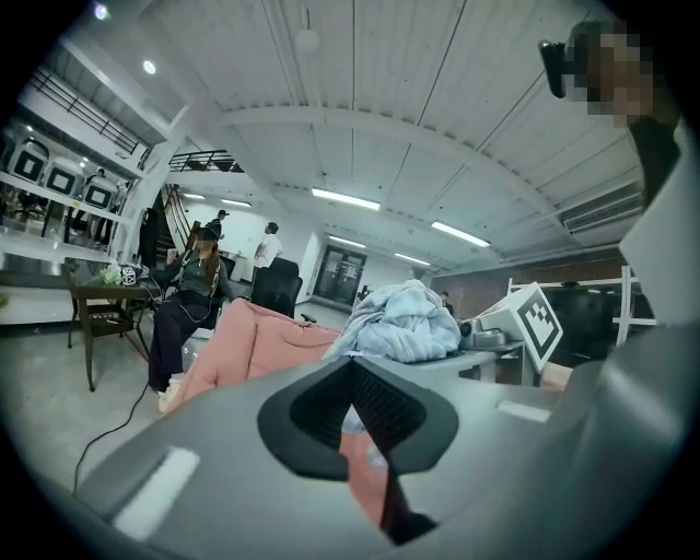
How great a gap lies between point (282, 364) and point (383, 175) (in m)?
2.867

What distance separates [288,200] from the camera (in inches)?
157.61

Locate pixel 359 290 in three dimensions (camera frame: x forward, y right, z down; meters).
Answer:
(4.922, 0.267, 0.345)

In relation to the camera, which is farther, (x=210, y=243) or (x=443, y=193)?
(x=443, y=193)

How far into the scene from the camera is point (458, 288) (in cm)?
461.8

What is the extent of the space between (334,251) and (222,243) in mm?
3446

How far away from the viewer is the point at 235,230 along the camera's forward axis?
13.955ft

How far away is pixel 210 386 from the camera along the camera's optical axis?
347mm

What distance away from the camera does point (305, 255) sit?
175.40 inches

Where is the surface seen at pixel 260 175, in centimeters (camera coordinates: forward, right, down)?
(298.7, -193.8, -224.5)

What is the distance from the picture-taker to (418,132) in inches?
54.44

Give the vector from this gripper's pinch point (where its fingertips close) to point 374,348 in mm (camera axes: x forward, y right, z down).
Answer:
(25, 13, 7)

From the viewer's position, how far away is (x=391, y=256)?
4.972 meters

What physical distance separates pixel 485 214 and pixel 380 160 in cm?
210.4

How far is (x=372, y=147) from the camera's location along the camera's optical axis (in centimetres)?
190.0

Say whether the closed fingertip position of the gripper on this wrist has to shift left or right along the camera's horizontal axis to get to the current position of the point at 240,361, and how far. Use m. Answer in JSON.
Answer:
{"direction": "left", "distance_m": 0.389}

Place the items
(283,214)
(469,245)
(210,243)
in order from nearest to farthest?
(210,243) < (469,245) < (283,214)

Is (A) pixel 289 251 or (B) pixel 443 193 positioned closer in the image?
(B) pixel 443 193

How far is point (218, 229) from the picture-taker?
1.231 m

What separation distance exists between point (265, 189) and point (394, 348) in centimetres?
437.7

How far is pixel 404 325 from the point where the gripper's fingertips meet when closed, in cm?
5.5

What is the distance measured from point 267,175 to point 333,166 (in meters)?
1.758

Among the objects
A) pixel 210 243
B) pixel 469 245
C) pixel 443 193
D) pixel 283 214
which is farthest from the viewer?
pixel 283 214

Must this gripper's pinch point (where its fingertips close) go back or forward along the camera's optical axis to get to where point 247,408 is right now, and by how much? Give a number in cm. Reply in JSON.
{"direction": "back", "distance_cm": 5.9}

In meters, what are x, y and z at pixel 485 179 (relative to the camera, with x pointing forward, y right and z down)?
(1.709, 1.865, -1.375)

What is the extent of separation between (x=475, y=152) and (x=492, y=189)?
2.568ft

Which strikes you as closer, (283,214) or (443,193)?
(443,193)
